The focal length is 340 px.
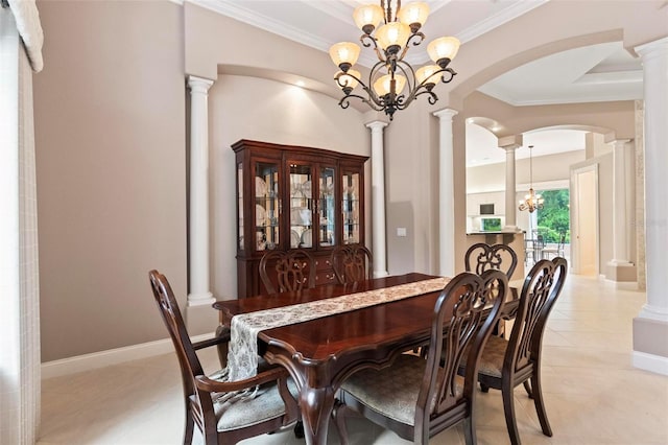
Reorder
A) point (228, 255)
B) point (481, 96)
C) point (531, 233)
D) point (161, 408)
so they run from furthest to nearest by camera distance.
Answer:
1. point (531, 233)
2. point (481, 96)
3. point (228, 255)
4. point (161, 408)

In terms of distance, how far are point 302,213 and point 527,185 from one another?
377 inches

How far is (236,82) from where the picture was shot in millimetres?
3781

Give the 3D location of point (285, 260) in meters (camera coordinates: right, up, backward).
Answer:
(-0.39, -0.31, -2.74)

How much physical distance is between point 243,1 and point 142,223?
235cm

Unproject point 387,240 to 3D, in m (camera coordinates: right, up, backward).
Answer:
(0.76, -0.26, -4.86)

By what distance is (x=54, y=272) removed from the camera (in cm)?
273

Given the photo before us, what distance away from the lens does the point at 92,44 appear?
114 inches

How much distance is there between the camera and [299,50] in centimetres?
393

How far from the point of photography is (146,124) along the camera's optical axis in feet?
10.3

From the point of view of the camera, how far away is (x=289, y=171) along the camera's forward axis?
3.69 m

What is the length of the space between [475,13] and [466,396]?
3.66 metres

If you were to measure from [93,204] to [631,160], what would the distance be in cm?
789

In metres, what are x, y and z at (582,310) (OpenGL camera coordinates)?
(3.29, -1.17, -4.53)

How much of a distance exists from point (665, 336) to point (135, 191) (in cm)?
449

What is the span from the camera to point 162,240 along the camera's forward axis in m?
3.21

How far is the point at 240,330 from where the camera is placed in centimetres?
166

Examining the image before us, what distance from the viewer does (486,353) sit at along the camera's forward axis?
1.97 m

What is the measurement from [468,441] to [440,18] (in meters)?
3.81

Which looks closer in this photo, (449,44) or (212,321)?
(449,44)

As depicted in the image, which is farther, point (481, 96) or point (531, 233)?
point (531, 233)

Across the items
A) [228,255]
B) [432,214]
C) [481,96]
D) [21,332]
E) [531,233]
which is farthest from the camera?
[531,233]

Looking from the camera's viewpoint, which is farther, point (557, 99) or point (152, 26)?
point (557, 99)
